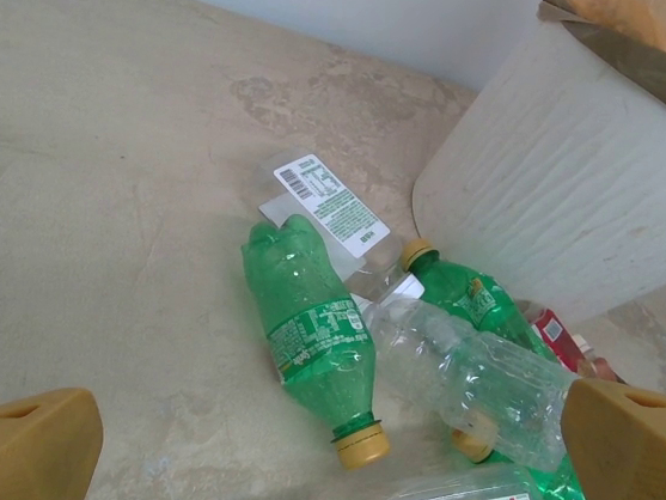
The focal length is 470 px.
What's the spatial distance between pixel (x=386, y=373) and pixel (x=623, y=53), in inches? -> 9.6 inches.
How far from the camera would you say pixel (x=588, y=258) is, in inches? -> 13.7 inches.
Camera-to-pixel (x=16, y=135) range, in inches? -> 12.5 inches.
